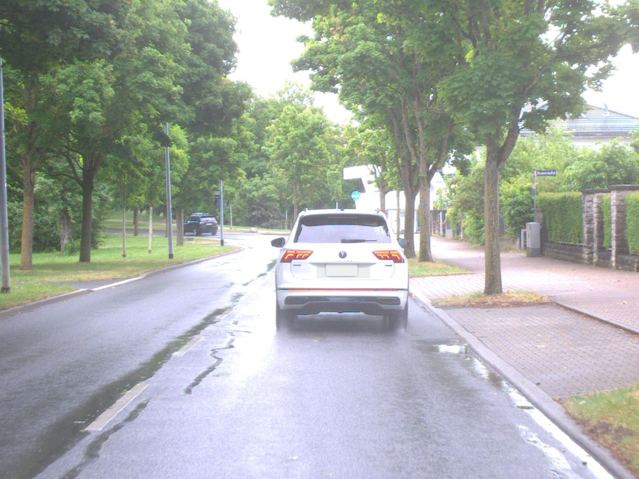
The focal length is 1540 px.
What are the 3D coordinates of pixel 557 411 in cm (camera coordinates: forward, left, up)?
(1216, -188, -135)

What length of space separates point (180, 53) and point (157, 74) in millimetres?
3168

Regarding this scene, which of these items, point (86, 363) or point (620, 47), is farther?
point (620, 47)

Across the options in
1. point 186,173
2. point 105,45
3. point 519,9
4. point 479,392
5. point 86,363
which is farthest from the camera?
point 186,173

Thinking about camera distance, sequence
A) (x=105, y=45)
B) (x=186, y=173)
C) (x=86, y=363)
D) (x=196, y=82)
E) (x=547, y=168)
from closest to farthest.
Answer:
(x=86, y=363), (x=105, y=45), (x=196, y=82), (x=547, y=168), (x=186, y=173)

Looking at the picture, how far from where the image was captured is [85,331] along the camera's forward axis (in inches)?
796

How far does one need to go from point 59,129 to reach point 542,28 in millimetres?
18796

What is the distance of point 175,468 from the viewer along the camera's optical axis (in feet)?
30.6

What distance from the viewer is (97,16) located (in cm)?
2297

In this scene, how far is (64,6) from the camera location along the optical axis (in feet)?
73.2

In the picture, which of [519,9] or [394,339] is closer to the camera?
[394,339]

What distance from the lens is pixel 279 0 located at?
27.2 meters

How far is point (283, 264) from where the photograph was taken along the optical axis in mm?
19788

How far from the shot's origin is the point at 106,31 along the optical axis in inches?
903

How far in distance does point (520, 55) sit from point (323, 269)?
10381 mm

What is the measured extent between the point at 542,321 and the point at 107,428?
12.0m

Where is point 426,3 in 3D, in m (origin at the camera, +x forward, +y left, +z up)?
(26.13, -1.83, 3.97)

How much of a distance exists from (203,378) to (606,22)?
12375 millimetres

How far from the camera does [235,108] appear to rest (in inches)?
2052

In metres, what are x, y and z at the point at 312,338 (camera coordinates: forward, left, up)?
(19.80, 0.09, -1.27)

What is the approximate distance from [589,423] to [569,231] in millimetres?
39011

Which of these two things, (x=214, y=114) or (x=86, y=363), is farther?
(x=214, y=114)

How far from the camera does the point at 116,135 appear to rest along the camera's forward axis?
150 feet
